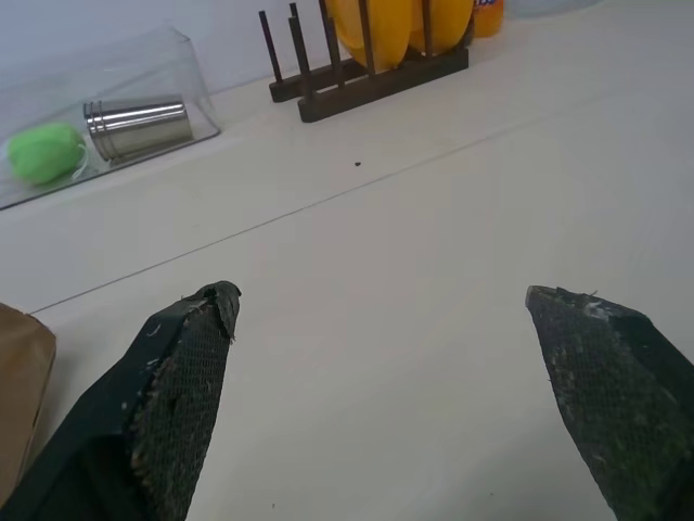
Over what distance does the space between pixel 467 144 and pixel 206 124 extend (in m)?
0.284

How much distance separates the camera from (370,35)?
42.1cm

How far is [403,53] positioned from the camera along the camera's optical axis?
1.416 ft

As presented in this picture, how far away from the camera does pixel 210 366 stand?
0.084 metres

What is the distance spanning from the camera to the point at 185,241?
11.39 inches

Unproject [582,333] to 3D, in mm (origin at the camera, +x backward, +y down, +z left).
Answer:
(-79, 13, -44)

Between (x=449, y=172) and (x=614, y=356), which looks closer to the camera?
(x=614, y=356)

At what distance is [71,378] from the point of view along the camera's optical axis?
0.661 feet

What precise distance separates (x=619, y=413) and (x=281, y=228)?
23.2cm

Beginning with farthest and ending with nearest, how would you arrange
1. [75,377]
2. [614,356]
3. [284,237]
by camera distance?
[284,237] → [75,377] → [614,356]

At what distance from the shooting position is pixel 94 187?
40.5 cm

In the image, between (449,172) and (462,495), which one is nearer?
(462,495)

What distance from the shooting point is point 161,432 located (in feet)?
0.208

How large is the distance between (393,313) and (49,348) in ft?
0.523

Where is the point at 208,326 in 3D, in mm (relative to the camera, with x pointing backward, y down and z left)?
(-86, 13, 28)

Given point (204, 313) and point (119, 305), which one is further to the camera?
point (119, 305)

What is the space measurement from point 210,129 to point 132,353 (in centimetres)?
43.5

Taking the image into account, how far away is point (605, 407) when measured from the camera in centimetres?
7.2

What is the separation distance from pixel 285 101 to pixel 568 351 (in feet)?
1.581

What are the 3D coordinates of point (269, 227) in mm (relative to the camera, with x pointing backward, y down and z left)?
(-282, -24, 51)

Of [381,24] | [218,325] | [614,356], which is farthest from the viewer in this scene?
[381,24]

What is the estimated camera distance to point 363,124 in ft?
1.327

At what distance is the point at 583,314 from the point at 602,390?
0.046 feet
